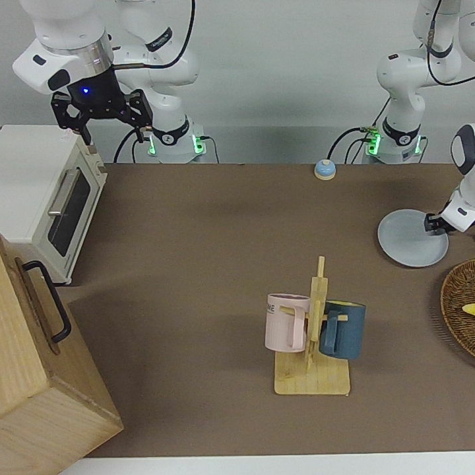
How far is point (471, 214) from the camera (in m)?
0.900
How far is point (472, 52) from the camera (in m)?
0.834
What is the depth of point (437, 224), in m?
1.069
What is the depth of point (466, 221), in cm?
89.8
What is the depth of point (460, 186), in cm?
90.5
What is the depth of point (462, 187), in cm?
89.6
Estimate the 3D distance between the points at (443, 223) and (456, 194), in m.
0.132
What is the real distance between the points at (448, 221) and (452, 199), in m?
0.052
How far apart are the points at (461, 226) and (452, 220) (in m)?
0.023
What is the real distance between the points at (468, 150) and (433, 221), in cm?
23.3
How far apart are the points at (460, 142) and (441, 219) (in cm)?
21.4
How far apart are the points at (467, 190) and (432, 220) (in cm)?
15.6
